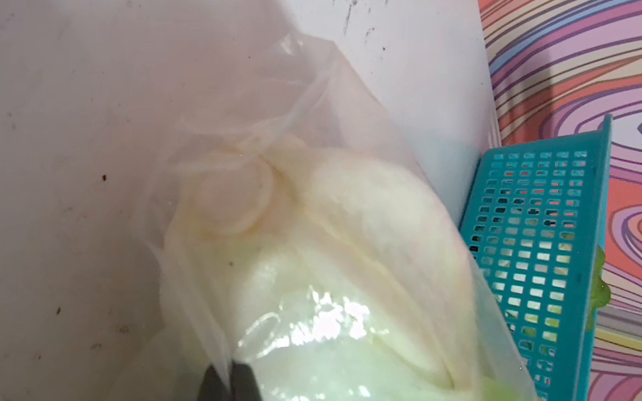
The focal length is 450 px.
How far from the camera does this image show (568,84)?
567mm

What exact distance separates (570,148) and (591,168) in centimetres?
3.4

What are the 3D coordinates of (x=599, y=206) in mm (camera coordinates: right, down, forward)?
(215, 0, 426)

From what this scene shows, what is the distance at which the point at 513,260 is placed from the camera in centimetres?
43.7

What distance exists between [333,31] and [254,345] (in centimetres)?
16.8

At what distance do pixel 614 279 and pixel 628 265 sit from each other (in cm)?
5.4

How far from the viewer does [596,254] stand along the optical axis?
0.414 m

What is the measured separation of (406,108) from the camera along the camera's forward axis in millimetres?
338

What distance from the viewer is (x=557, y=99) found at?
23.22 inches

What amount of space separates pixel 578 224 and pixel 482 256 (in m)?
0.075

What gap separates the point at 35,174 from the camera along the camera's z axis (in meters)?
0.109

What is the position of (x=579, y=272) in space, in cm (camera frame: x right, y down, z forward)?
(18.7, 4.6, 40.3)

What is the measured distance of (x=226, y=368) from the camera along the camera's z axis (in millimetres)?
93

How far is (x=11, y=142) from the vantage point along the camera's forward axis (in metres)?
0.102

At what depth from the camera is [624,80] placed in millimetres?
543

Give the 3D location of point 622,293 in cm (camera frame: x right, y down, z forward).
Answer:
(47.8, 13.2, 89.9)

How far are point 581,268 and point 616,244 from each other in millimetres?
452
